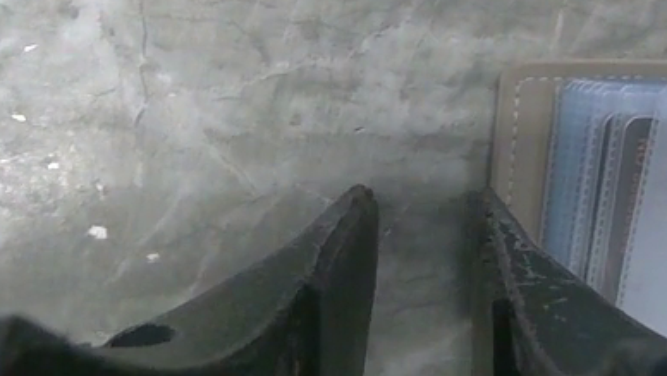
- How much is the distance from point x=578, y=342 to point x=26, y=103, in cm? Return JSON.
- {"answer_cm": 10.9}
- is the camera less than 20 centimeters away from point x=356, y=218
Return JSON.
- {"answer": true}
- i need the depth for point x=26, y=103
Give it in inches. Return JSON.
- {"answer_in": 5.6}
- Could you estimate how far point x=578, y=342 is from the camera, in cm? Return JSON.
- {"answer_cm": 7.4}
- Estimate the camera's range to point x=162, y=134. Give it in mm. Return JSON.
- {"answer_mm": 146}
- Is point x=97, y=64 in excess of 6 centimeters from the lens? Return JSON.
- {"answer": true}
